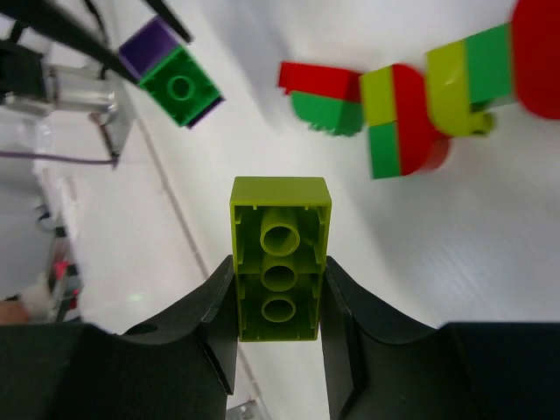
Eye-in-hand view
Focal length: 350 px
Drag the purple lego located at [154, 41] horizontally toward the nearest side edge of the frame. Which of its sides is at the back, right or left? right
From the camera's view, does putting your hand on the right side of the yellow-green lego located at [281, 214] and pushing move the yellow-green lego located at [281, 214] toward the purple lego located at [154, 41]? yes
If the picture were flipped upside down, would the yellow-green lego located at [281, 214] be above the purple lego located at [154, 41]? yes
If this scene were split into depth-ordered layers for compositing, would the layer for the yellow-green lego located at [281, 214] sit below the layer for the purple lego located at [154, 41]? no
